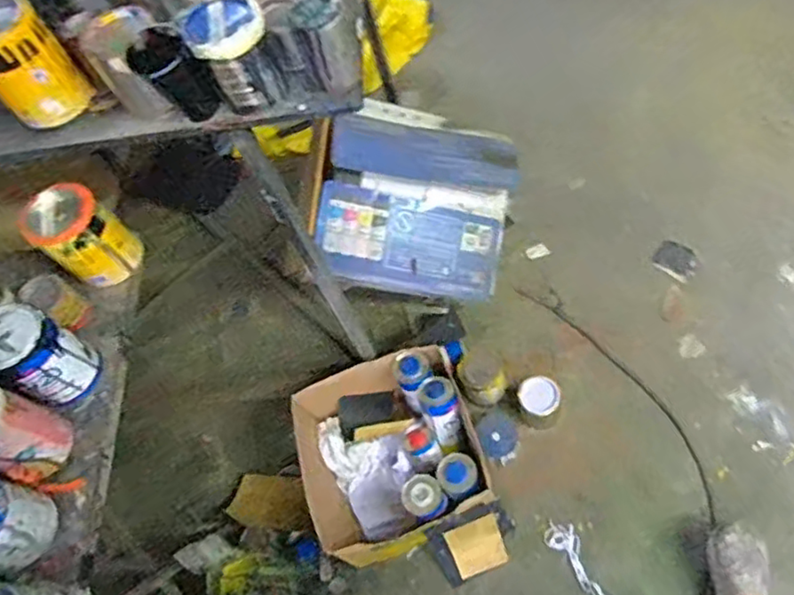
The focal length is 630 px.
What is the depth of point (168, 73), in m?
0.804
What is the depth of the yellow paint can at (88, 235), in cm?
98.9
